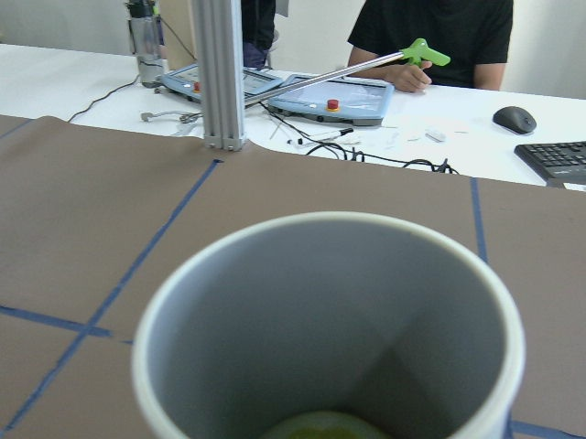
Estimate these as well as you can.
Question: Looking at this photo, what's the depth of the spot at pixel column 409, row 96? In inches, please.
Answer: 46.2 in

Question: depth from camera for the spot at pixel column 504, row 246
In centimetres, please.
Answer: 53.0 cm

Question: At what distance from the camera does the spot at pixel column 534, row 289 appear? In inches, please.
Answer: 18.6 in

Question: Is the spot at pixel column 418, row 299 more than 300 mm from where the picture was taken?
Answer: no

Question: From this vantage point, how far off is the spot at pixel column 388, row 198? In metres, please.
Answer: 0.609 m

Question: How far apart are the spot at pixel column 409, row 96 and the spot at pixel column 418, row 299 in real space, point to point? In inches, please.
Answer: 44.5 in

